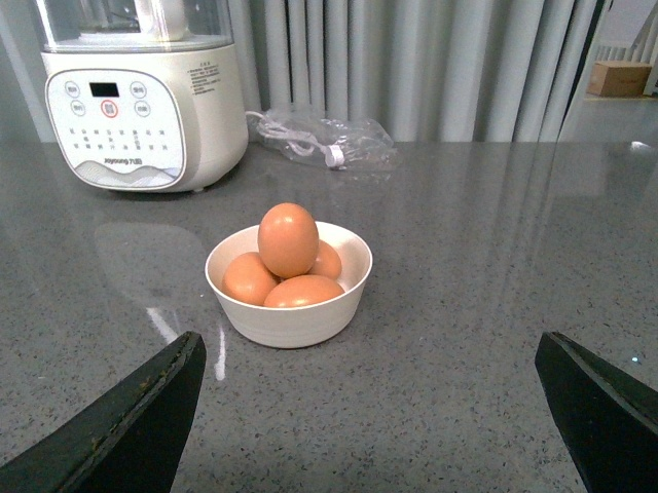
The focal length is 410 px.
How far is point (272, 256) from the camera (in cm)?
27.4
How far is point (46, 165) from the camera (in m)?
0.63
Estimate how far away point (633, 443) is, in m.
0.07
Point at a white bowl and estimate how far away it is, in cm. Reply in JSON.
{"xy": [304, 326], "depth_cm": 25.7}
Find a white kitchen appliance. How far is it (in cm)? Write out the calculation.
Pixel: (145, 95)
Endpoints: (45, 96), (241, 96)
Span in pixels = 241 - 45 = 196 px
True span ≈ 21.6 cm
Depth = focal length * true span / span in pixels = 410 * 21.6 / 196 = 45.2 cm
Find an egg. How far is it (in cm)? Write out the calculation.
Pixel: (306, 290)
Endpoints: (266, 297), (337, 284)
Span in pixels = sqrt((337 - 266)^2 + (297 - 284)^2) = 72 px
True span ≈ 4.8 cm
Depth = focal length * true span / span in pixels = 410 * 4.8 / 72 = 27.3 cm
